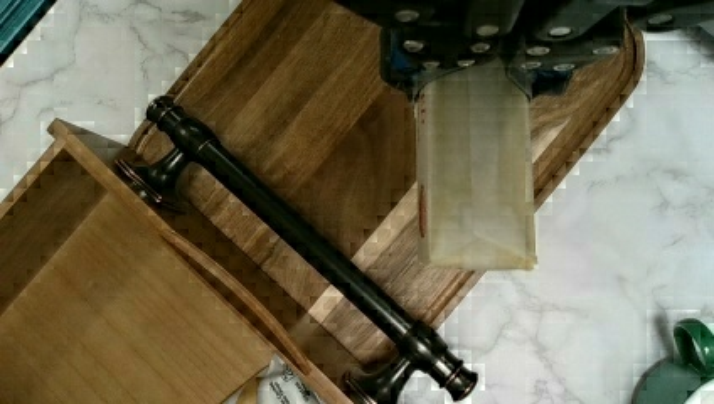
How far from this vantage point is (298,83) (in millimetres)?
461

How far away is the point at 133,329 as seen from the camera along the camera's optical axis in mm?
435

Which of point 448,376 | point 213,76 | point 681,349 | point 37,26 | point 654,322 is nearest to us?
point 448,376

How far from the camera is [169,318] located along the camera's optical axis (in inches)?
17.04

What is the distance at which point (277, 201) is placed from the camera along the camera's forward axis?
0.384m

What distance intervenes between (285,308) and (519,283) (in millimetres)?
195

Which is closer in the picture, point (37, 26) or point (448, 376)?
point (448, 376)

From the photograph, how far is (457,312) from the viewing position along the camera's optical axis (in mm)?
437

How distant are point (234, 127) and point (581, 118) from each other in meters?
0.295

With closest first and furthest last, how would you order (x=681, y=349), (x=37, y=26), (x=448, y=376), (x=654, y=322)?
(x=448, y=376) < (x=681, y=349) < (x=654, y=322) < (x=37, y=26)

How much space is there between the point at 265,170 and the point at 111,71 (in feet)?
0.613

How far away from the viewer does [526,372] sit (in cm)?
42.6

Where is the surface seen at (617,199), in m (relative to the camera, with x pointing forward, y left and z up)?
(0.440, -0.213, -0.002)

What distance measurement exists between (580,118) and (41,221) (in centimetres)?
43.6

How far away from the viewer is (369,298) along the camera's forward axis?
14.55 inches

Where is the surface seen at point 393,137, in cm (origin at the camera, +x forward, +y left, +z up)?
(44.4, -2.4, 5.1)

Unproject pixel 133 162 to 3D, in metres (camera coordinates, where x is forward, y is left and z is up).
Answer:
(0.423, 0.188, 0.028)

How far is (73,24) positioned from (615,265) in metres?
0.546

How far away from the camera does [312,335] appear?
1.267 ft

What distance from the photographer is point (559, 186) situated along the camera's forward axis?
0.446m

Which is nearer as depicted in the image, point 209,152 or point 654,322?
point 209,152

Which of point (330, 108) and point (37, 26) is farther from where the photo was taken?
point (37, 26)
